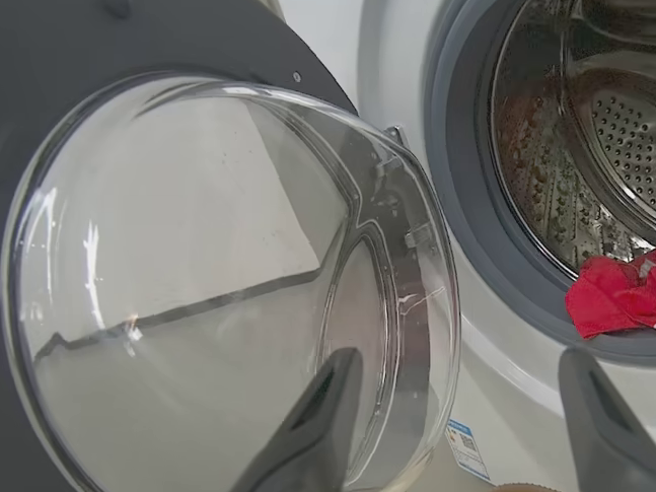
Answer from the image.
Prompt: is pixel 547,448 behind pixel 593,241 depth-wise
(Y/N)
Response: N

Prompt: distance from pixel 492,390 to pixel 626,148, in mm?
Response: 365

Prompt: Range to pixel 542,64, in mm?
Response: 572

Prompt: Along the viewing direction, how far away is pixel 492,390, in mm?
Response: 518

